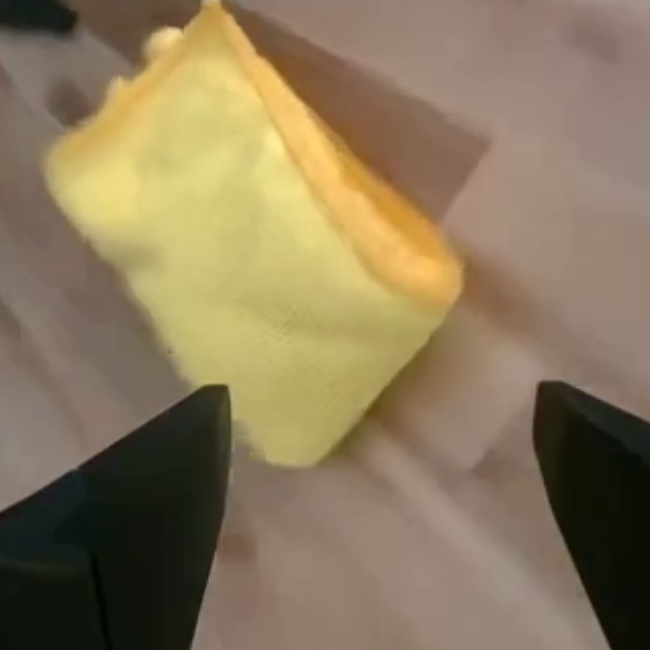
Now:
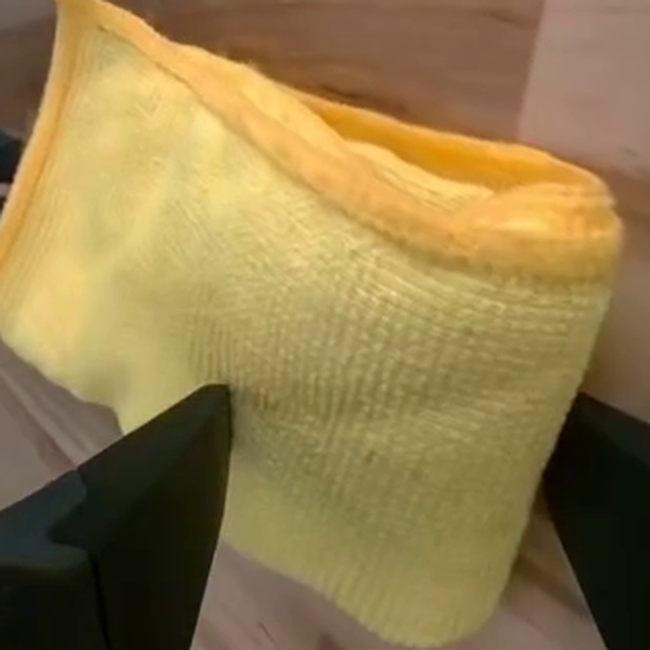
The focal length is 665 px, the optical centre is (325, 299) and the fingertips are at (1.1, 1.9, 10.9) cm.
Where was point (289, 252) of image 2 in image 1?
[303, 238]
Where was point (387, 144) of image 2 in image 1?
[372, 192]
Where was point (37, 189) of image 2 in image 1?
[130, 110]
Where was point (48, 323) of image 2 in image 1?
[94, 195]
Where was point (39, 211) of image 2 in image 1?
[124, 124]
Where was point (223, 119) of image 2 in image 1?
[285, 142]
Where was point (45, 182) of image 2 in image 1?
[137, 108]
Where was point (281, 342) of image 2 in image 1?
[276, 280]
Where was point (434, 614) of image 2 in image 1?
[291, 446]
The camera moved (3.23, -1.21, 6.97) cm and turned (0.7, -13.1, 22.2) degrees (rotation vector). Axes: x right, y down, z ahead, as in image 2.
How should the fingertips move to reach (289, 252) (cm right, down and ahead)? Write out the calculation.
In image 1: (303, 238)
Lens distortion: small
Without the rotation = (303, 238) rotated by (-0.7, 13.1, -22.2) degrees = (432, 229)
Disparity in x = 432 - 289 = 143 px
Pixels from centre = 432 - 325 = 107 px
Depth = (focal length × move right - pixels from centre × move ahead) / disparity = (665 × 3.23 - 107 × 6.97) / 143 = (2147.95 - 745.79) / 143 = 1402.16 / 143 = 9.8 cm
Right of the camera = (x - centre x) × depth / focal length = (289 - 325) × 9.8 / 665 = -0.5 cm
Down from the camera = (y - centre y) × depth / focal length = (252 - 299) × 9.8 / 665 = -0.7 cm
From the fingertips = (right, down, depth) - fingertips = (-0.5, -0.7, 9.8) - (1.1, 1.9, 10.9) = (-1.6, -2.6, -1.1) cm
Between the fingers? no
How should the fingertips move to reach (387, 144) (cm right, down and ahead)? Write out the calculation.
In image 1: (372, 192)
Lens distortion: small
Without the rotation = (372, 192) rotated by (-0.7, 13.1, -22.2) degrees = (481, 157)
Disparity in x = 481 - 387 = 94 px
Pixels from centre = 481 - 325 = 156 px
Depth = (focal length × move right - pixels from centre × move ahead) / disparity = (665 × 3.23 - 156 × 6.97) / 94 = (2147.95 - 1087.32) / 94 = 1060.63 / 94 = 11.3 cm
Right of the camera = (x - centre x) × depth / focal length = (387 - 325) × 11.3 / 665 = 1.1 cm
Down from the camera = (y - centre y) × depth / focal length = (144 - 299) × 11.3 / 665 = -2.6 cm
From the fingertips = (right, down, depth) - fingertips = (1.1, -2.6, 11.3) - (1.1, 1.9, 10.9) = (0.0, -4.5, 0.4) cm
Between the fingers? no
